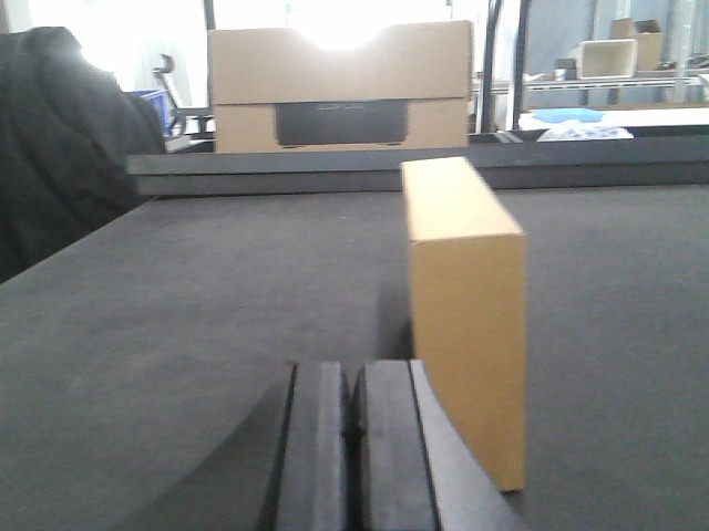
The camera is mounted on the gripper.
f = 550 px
Depth comparison of the spot at pixel (388, 388) and the dark printed panel at (341, 123): the farther is the dark printed panel at (341, 123).
Measured from the camera, the package at (465, 311) is 25.7 centimetres away.
Comparing the spot at pixel (86, 410) and the spot at pixel (61, 211), the more distant object is the spot at pixel (61, 211).
The estimated depth of the spot at pixel (85, 466) from the camera is 33.9 centimetres.
The distance of the dark printed panel at (341, 123) from the package at (465, 311) is about 72.8 centimetres.
The spot at pixel (400, 451) lies at roughly 8.8 centimetres from the camera.
The distance between the lens and the spot at pixel (352, 308) is 52.9 centimetres.
